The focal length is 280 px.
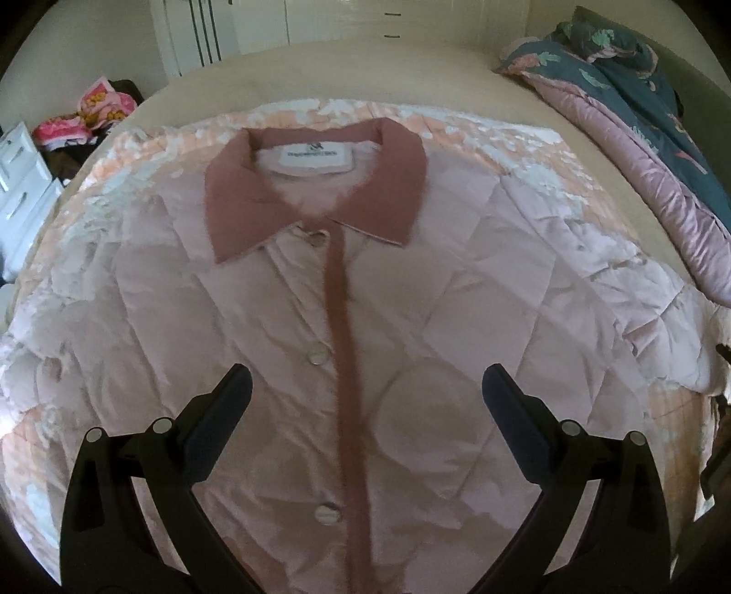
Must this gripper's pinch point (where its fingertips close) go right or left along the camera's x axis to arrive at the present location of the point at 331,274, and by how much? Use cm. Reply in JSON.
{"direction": "left", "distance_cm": 2.4}

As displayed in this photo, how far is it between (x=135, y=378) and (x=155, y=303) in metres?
0.063

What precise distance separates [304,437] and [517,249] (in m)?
0.212

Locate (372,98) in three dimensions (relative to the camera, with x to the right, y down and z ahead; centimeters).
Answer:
(1.3, -36.0, 43.9)

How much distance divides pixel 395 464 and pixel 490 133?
18.28 inches

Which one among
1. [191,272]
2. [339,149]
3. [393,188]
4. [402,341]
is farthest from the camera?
[339,149]

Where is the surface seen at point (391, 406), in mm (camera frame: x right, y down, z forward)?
(15, 67, 153)

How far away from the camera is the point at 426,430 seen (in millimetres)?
144

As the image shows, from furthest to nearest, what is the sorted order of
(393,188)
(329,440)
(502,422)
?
(393,188)
(329,440)
(502,422)

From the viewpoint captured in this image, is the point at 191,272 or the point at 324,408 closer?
the point at 324,408

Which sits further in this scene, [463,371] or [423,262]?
[423,262]

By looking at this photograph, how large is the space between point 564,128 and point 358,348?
73.6 centimetres

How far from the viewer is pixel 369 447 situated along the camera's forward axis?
140mm

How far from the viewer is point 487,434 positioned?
139 millimetres

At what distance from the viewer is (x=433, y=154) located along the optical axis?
27.5 centimetres

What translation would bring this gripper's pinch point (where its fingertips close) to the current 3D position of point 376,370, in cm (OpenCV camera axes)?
(0.7, 1.3, 3.5)

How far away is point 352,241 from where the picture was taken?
214mm

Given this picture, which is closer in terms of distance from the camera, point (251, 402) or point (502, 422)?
point (502, 422)

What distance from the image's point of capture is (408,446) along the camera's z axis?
139 mm

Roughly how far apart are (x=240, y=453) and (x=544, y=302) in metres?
0.232

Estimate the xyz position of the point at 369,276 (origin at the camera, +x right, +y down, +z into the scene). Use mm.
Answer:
(3, -11, 199)

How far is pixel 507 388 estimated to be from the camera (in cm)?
8.5

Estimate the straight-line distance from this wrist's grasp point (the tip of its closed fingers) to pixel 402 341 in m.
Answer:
0.050

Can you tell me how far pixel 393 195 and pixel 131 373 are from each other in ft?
0.843

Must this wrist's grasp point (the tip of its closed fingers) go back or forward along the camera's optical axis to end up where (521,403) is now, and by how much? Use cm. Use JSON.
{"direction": "back", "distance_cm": 5.6}

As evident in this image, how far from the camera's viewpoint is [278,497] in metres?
0.121

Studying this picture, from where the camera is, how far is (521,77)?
0.646m
